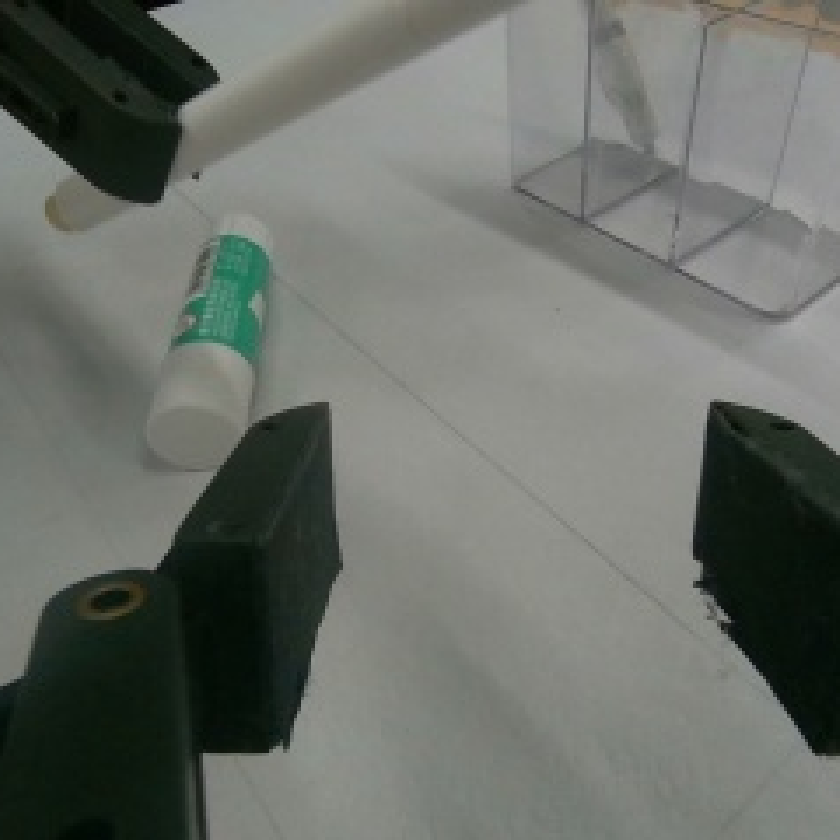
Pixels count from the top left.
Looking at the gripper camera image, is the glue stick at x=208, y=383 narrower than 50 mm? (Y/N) Y
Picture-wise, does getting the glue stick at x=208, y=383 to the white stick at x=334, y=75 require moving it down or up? up
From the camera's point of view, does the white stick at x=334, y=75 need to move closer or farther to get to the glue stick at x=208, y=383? farther
